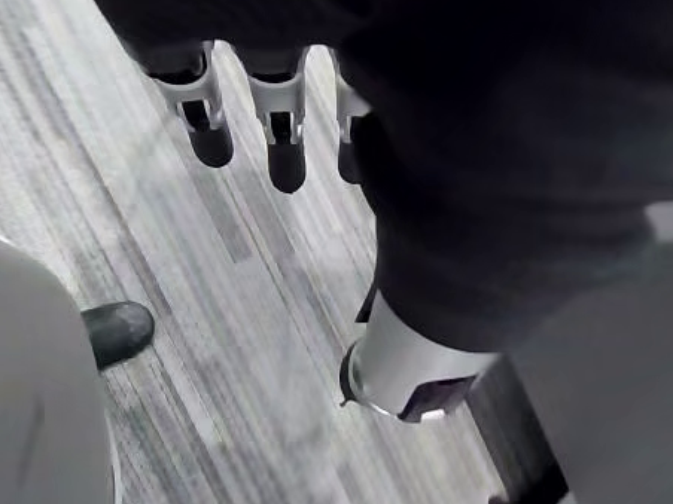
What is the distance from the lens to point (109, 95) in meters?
0.566

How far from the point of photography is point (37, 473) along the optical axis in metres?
0.162

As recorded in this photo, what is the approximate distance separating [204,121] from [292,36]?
4.00 inches

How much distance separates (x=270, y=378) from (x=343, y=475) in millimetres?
181

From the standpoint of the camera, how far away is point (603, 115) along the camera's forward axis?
49 mm

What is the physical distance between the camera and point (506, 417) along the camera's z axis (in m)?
0.787

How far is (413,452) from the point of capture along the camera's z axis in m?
0.703

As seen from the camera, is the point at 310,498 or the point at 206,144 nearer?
the point at 206,144

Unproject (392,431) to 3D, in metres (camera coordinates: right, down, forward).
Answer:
(0.085, 0.276, 0.691)

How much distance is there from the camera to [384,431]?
0.686m

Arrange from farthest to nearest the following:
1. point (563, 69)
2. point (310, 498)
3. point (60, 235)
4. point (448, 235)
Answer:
point (310, 498) → point (60, 235) → point (448, 235) → point (563, 69)

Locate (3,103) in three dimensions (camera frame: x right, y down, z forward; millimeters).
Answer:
(-384, -172, 519)

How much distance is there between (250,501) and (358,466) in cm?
16.0

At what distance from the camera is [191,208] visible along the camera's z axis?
0.597m

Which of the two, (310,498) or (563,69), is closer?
(563,69)

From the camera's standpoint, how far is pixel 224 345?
0.599 meters

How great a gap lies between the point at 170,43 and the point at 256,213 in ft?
1.829

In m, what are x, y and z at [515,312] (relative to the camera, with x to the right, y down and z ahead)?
(0.034, 0.012, 0.084)

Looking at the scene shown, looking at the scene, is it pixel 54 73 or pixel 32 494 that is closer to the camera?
pixel 32 494

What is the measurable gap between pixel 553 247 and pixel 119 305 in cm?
56.3

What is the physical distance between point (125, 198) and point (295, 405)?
35.6 cm

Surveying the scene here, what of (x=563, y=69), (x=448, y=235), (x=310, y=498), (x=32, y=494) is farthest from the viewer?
(x=310, y=498)

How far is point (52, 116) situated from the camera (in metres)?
0.538
